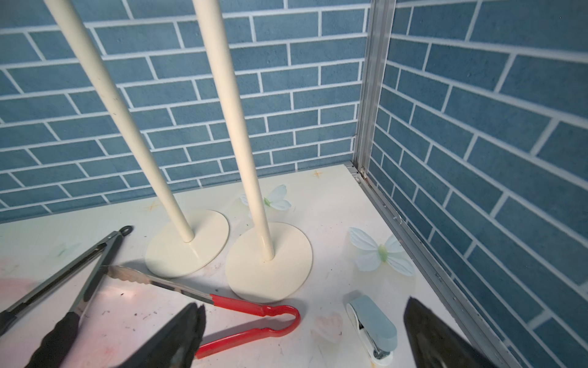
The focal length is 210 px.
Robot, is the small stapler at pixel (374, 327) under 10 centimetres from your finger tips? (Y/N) N.
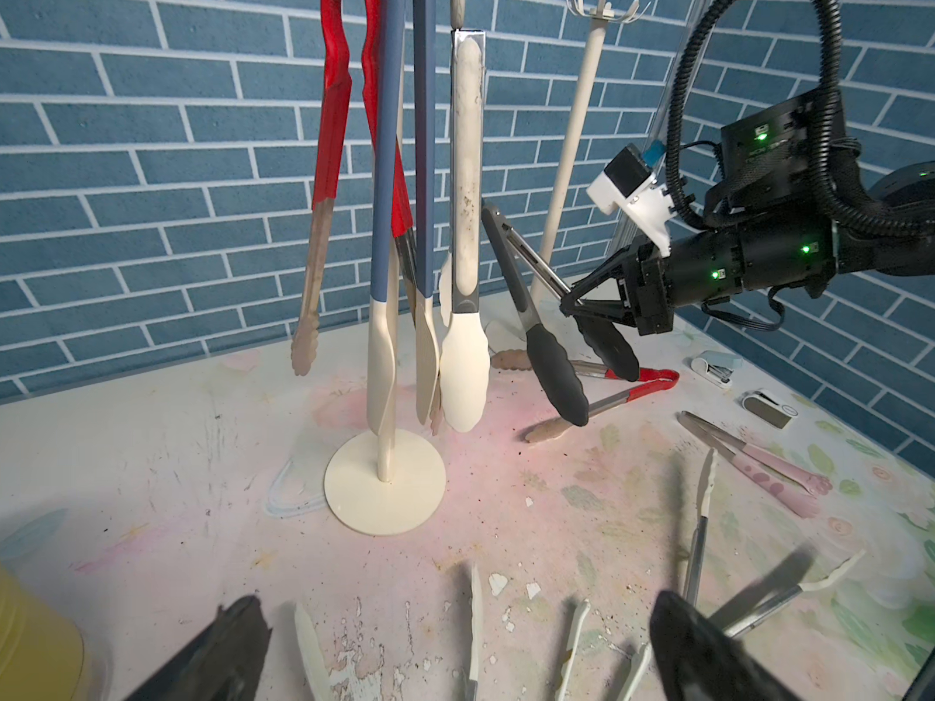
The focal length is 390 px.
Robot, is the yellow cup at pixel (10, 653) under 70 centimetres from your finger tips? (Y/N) Y.
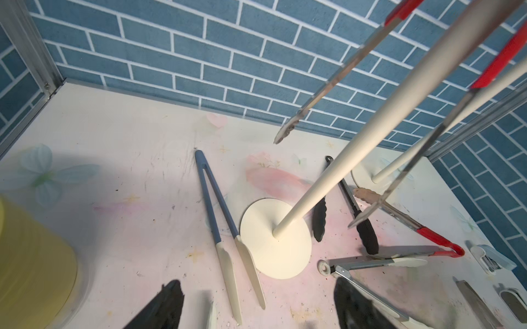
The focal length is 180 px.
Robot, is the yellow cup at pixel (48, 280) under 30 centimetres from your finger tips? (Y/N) Y.
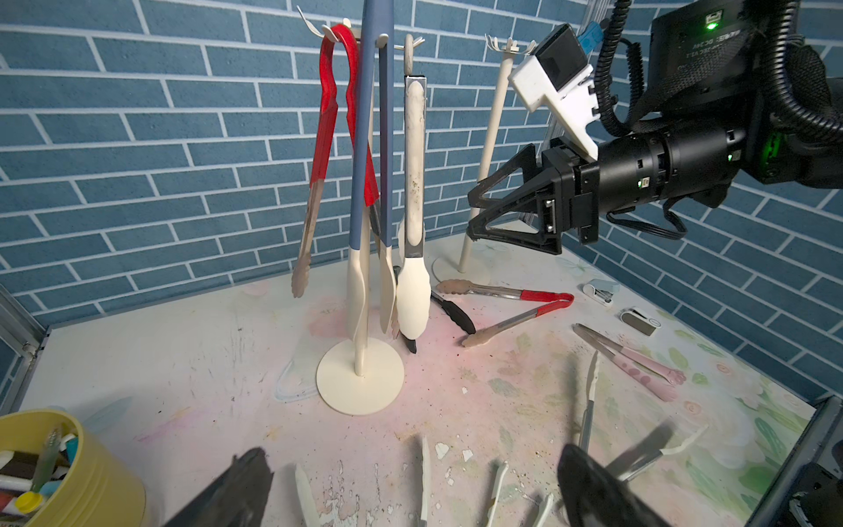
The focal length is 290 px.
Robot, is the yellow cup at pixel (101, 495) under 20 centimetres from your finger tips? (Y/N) N.
